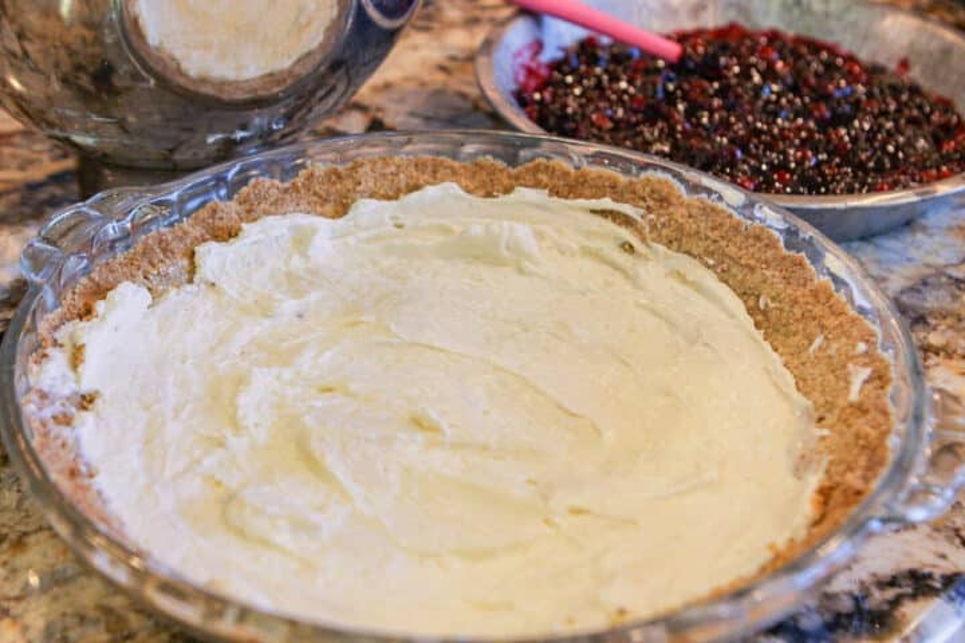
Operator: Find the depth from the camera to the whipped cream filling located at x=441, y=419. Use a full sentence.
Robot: The whipped cream filling located at x=441, y=419 is at a depth of 0.388 m.
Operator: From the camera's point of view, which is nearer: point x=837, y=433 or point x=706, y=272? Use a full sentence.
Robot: From the camera's viewpoint, the closer of point x=837, y=433 and point x=706, y=272 is point x=837, y=433.
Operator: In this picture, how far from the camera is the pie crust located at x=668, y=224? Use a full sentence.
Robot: As far as I can tell, the pie crust located at x=668, y=224 is 0.462 m from the camera.
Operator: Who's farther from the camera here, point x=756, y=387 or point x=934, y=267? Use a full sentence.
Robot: Between point x=756, y=387 and point x=934, y=267, the more distant from the lens is point x=934, y=267.
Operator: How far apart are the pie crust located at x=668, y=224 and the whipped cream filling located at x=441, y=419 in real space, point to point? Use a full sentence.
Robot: The pie crust located at x=668, y=224 and the whipped cream filling located at x=441, y=419 are 0.114 m apart.
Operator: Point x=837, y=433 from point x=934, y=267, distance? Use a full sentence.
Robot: As the crow flies, point x=837, y=433 to point x=934, y=267 is 0.155 m.
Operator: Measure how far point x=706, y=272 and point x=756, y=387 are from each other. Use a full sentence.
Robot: The Euclidean distance from point x=706, y=272 to point x=756, y=387 measures 0.055 m.
